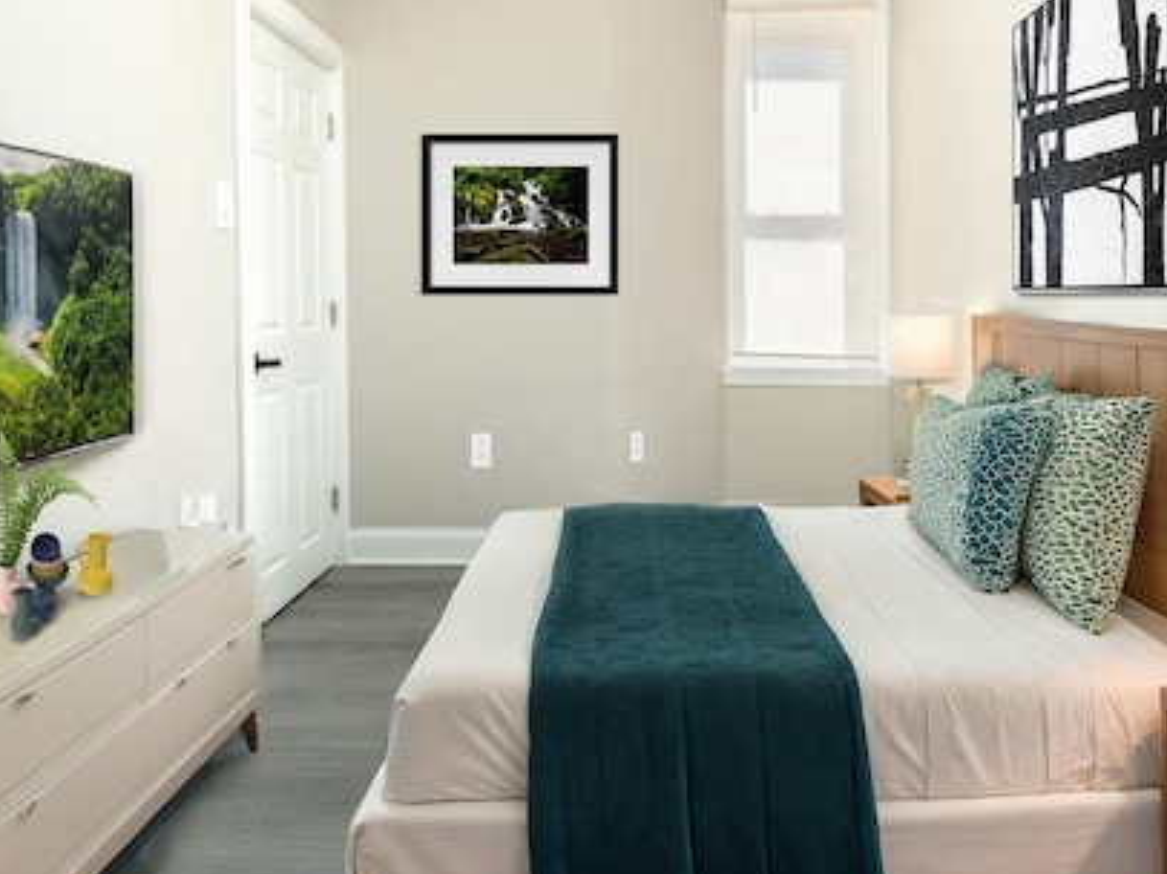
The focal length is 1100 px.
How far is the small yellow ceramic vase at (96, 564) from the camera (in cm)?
213.5
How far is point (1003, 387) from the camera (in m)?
2.973
